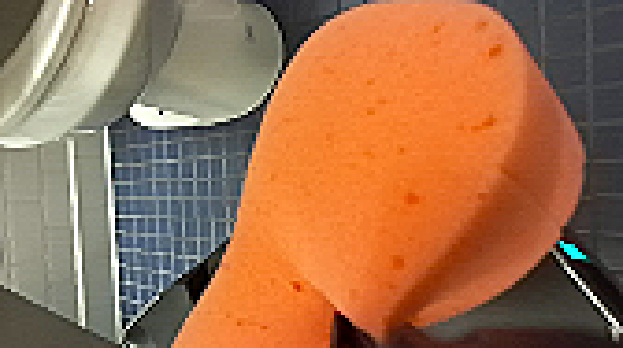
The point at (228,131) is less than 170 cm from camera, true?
yes

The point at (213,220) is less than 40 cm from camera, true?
no

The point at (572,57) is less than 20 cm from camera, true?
no

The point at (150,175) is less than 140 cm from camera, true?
yes

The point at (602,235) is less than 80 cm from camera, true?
yes

